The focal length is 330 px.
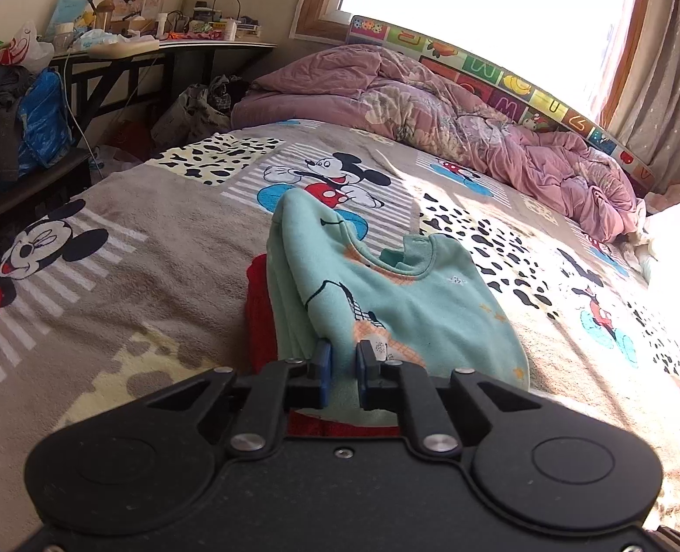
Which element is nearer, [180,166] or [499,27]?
[180,166]

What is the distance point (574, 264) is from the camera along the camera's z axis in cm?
64.8

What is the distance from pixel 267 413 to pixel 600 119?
175.4cm

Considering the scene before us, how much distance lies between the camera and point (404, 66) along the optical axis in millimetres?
1060

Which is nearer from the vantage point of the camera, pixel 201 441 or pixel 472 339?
pixel 201 441

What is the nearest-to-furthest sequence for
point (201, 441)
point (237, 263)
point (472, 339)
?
point (201, 441)
point (472, 339)
point (237, 263)

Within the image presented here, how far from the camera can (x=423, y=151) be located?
1.020 meters

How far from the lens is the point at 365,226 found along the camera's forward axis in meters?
0.501

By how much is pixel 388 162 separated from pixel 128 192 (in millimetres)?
586

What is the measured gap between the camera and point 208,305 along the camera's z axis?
292mm

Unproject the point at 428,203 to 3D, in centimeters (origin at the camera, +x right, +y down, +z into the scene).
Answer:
(18.3, -15.1, 64.8)

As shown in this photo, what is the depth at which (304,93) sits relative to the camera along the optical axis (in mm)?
1057

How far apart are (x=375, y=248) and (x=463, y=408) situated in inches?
15.20

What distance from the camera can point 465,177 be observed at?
88.0 cm

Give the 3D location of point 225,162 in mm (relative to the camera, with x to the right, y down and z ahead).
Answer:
(-216, -214, 563)

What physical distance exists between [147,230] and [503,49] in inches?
60.84

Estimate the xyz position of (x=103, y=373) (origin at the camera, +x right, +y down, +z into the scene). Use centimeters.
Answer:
(-19.3, 8.0, 20.4)

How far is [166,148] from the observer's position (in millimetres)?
1211

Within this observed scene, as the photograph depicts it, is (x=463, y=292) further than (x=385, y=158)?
No

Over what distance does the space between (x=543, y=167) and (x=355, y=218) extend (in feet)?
3.178

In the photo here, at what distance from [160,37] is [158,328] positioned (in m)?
1.342

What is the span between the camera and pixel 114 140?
1134 millimetres

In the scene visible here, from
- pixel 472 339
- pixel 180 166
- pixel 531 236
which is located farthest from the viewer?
pixel 531 236
